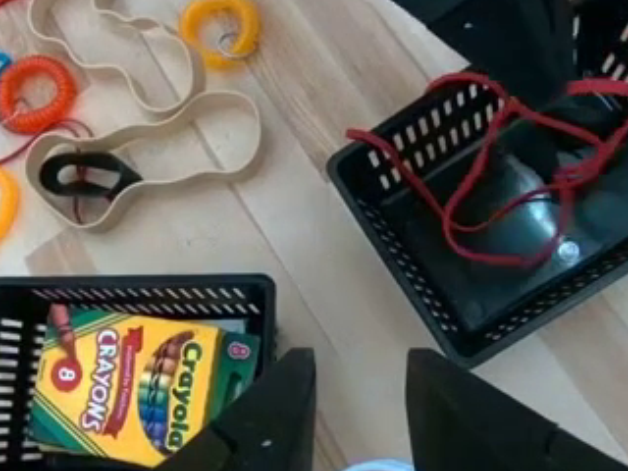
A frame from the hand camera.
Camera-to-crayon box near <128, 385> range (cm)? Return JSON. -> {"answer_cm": 30.9}
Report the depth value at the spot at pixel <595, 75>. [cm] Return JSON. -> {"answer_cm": 32.3}
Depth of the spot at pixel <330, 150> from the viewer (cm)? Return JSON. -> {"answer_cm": 35.5}
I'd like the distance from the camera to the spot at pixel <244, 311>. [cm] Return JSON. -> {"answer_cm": 31.9}
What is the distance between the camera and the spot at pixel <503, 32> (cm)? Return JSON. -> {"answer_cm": 16.8}
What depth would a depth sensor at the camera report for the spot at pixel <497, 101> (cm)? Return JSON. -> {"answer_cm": 31.6}
